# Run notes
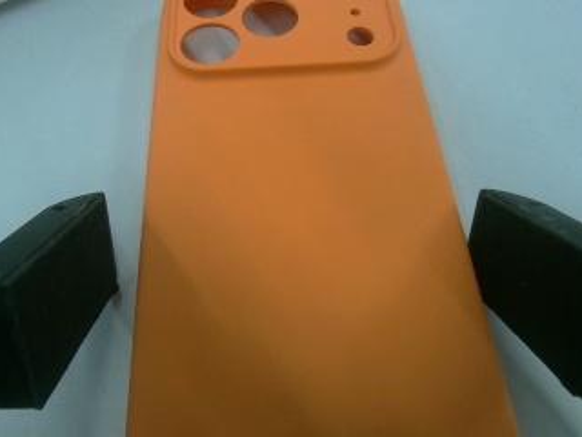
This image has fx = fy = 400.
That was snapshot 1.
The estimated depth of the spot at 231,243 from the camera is 8.6 centimeters.
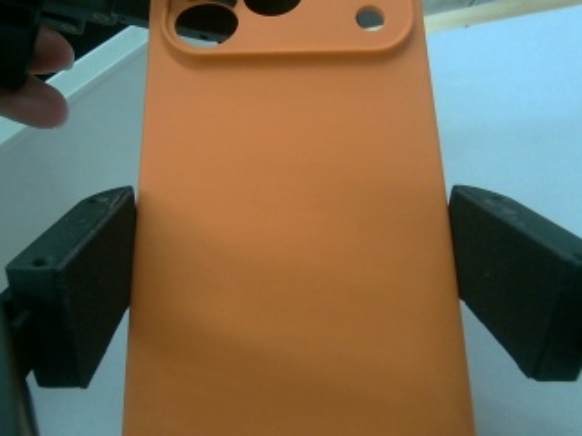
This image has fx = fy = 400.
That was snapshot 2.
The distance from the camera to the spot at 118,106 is 25.7 centimeters.
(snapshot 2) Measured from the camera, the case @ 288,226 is 9.3 centimeters away.
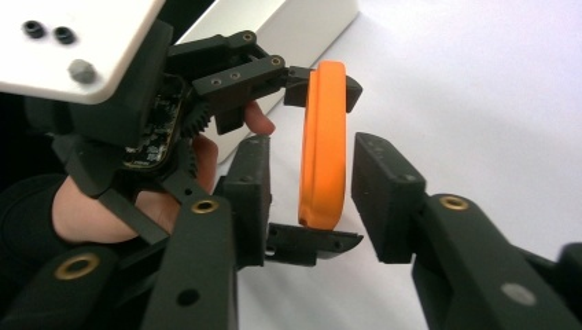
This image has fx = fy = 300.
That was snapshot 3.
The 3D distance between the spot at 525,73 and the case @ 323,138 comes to 24.9 centimeters.
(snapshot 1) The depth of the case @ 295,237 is 9.3 centimeters.
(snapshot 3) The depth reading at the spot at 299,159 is 32.0 centimeters.
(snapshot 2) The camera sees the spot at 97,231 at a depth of 7.3 centimeters.
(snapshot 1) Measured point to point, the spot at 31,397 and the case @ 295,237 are 5.9 centimeters apart.
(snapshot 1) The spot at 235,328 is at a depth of 7.6 centimeters.
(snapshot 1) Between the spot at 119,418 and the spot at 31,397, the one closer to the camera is the spot at 31,397.
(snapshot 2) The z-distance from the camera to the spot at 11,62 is 13.0 centimeters.
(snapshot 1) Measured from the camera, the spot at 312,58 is 11.2 centimeters away.
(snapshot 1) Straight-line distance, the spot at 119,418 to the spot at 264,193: 6.0 centimeters.
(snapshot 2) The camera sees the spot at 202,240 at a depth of 9.2 centimeters.
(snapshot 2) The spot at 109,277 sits 7.8 centimeters from the camera.
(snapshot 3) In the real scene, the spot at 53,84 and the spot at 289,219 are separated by 23.6 centimeters, point to point.
